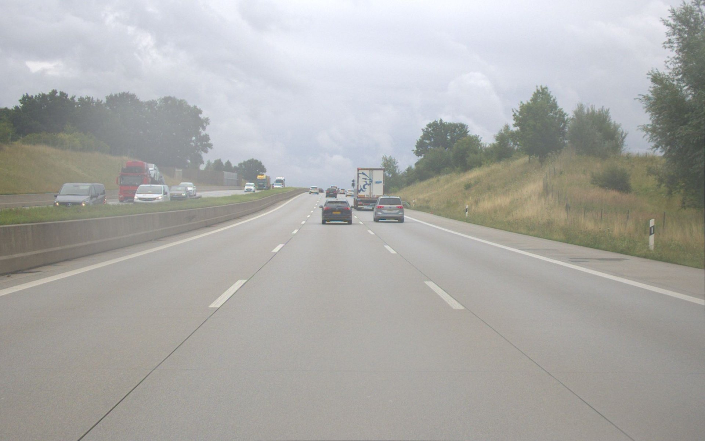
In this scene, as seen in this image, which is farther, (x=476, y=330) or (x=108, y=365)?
(x=476, y=330)

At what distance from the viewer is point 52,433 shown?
27.0 feet

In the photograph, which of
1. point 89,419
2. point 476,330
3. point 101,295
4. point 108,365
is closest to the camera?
point 89,419

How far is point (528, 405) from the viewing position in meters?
9.51

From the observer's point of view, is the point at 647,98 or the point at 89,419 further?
the point at 647,98

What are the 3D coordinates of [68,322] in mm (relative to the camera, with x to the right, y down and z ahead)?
(-3486, 1301, 15554)

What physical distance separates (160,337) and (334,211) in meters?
55.7

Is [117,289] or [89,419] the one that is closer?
[89,419]

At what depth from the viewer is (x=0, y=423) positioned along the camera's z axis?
854 centimetres

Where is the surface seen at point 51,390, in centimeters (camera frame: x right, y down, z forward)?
(-238, 138, 1003)

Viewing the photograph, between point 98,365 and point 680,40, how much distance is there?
52697mm

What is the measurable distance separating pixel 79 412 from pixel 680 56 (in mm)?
55380

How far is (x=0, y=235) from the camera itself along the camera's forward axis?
24.6 metres

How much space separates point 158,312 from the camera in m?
17.0

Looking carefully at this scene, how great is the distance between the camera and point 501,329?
49.8ft

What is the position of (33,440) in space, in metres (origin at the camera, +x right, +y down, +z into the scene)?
(-2.00, 1.41, 7.95)

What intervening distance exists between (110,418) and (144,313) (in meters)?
7.95

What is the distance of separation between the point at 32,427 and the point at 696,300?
14.0m

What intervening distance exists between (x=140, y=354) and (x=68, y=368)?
1.15 metres

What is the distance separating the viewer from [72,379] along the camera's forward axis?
10684 mm

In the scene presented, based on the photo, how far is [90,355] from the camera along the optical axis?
1230 centimetres

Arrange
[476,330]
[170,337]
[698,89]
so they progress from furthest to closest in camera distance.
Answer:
[698,89]
[476,330]
[170,337]

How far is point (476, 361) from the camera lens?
478 inches
